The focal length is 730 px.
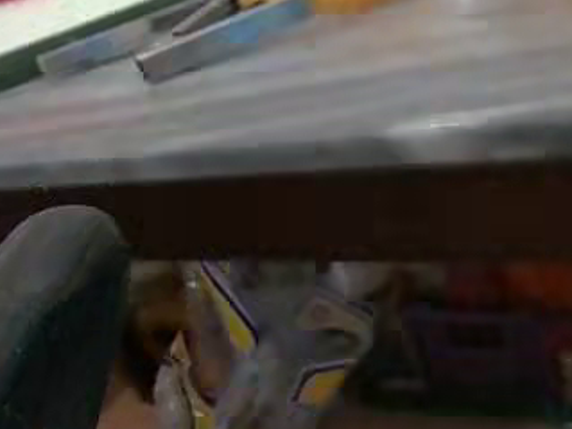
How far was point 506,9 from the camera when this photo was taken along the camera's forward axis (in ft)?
1.164

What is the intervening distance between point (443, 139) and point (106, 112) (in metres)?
0.198

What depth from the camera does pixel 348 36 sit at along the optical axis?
385 mm

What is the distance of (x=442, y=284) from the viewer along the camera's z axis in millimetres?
979

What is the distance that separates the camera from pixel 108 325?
9.4 cm

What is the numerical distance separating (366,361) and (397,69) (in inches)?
31.65

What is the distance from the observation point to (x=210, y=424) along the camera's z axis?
1009 millimetres

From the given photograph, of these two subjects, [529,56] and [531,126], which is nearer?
[531,126]

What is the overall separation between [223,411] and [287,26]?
0.683 meters

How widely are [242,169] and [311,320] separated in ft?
2.272

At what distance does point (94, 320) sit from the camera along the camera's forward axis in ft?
0.287

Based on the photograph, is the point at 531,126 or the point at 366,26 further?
the point at 366,26

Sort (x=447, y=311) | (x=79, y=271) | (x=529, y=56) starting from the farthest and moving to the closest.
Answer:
(x=447, y=311) → (x=529, y=56) → (x=79, y=271)

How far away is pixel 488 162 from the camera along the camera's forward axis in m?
0.275

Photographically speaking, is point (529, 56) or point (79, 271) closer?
point (79, 271)

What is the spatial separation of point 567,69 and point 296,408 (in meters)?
0.762

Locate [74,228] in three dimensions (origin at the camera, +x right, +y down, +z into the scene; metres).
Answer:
(-0.026, 0.002, 0.091)

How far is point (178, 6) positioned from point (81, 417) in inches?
17.49

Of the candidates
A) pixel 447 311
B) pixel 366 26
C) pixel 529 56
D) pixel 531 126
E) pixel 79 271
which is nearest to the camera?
pixel 79 271

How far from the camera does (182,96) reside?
0.379 metres

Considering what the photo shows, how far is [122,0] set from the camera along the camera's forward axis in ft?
1.760

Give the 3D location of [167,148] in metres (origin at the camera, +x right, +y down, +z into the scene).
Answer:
(-0.053, -0.030, 0.332)

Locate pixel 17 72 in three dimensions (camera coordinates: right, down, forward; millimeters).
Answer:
(-182, -96, 503)
